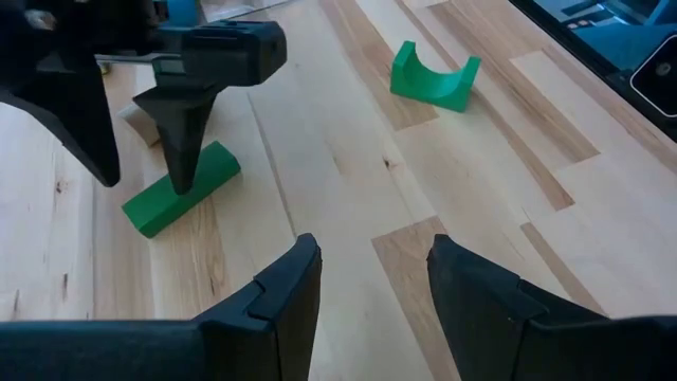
Which sideways nudge to the bar is the risky one with the green arch block at column 433, row 76 nearby, left or right from the camera's view? Right.
If the photo is trimmed a little at a time from the top, which of the bar or the green arch block at column 433, row 76 gets cut off first? The green arch block.
Picture a shutter sliding down over the image from the top. Which gets covered first: the green arch block at column 433, row 76 or the bar? The green arch block.
Which direction word would mislead someone about where the green arch block at column 433, row 76 is relative to the bar, right or left? Left.
